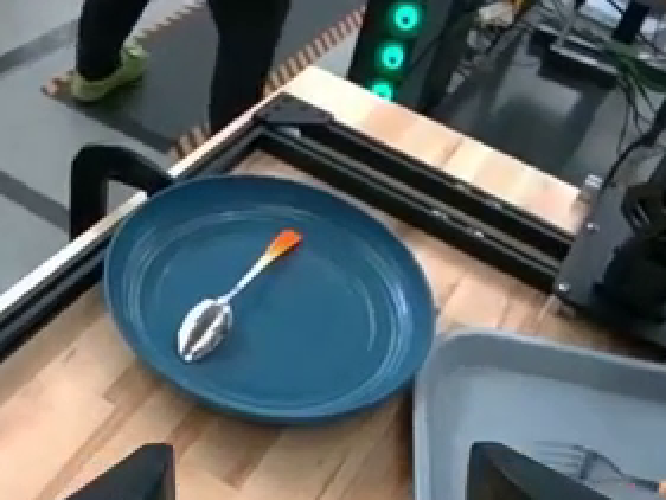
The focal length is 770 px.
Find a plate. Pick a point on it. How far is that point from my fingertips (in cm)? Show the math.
Where the fingertips would meet: pixel (332, 482), depth ≈ 11.0 cm
Plate: pixel (321, 351), depth ≈ 58.5 cm
Forward = object depth - fingertip depth = 58.5 - 11.0 = 47.5 cm
Right of the fingertips ≈ 3.5 cm
Down from the fingertips ≈ -1.6 cm
Total distance = sqrt(forward^2 + right^2 + down^2) = sqrt(47.5^2 + 3.5^2 + (-1.6)^2) = 47.7 cm
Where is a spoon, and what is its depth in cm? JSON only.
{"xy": [212, 318], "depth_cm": 57.4}
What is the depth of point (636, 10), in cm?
259.6
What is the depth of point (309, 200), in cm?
66.0
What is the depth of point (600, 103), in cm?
265.7
